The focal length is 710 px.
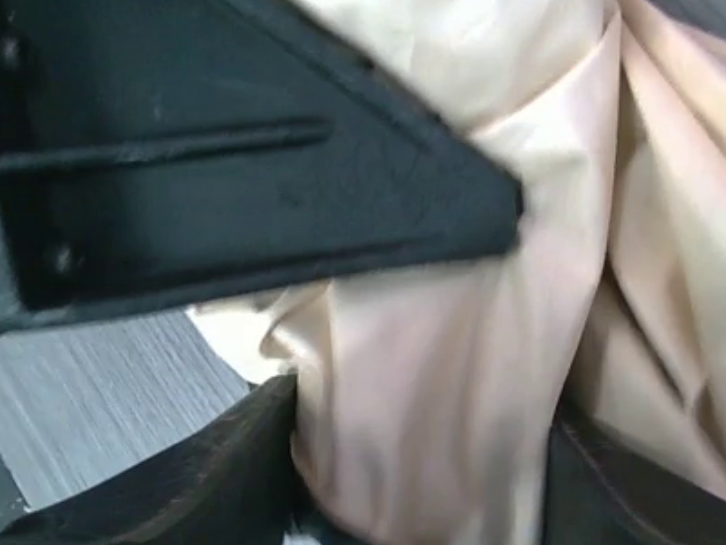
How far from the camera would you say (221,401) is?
22.7 cm

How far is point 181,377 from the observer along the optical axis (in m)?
0.24

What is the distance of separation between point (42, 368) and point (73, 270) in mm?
187

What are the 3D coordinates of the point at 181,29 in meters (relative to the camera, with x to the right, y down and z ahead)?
(-0.027, -0.036, 0.110)

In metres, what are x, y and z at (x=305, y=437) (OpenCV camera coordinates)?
(-0.010, 0.030, 0.127)

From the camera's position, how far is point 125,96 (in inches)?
4.35

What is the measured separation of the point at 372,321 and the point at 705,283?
5.9 centimetres

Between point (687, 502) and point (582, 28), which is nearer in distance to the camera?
point (687, 502)

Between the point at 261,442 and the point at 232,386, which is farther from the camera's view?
the point at 232,386

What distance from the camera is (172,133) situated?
0.366 ft

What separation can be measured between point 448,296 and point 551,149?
0.03 m

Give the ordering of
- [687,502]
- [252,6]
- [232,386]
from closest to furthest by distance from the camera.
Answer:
[687,502], [252,6], [232,386]

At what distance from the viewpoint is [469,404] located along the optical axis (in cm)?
12.1

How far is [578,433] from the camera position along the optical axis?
110 millimetres

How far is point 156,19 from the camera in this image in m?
0.11

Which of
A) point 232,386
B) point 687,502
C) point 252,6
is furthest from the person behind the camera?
point 232,386

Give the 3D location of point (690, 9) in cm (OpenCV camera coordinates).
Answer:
(6.7, -5.4, 14.2)

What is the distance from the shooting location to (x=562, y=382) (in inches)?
4.73

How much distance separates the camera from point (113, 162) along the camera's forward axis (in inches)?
4.26

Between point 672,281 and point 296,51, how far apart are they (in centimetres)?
7.6

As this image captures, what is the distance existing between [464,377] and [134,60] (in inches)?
2.85
